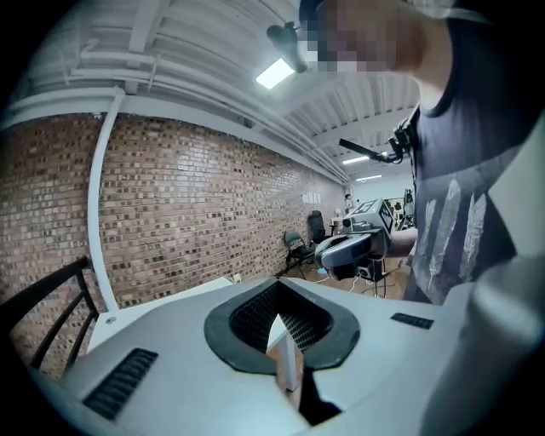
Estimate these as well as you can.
Pixel (176, 257) is at a depth of one hundred one centimetres.
In this image, the depth of pixel (283, 235) is roughly two hundred seventeen centimetres.
As far as I can tell, pixel (247, 221) is one hundred sixty-five centimetres from the camera.
Looking through the camera, pixel (192, 252) is about one hundred thirteen centimetres away.
In this image, the depth of pixel (252, 257) is roughly one hundred sixty-seven centimetres.
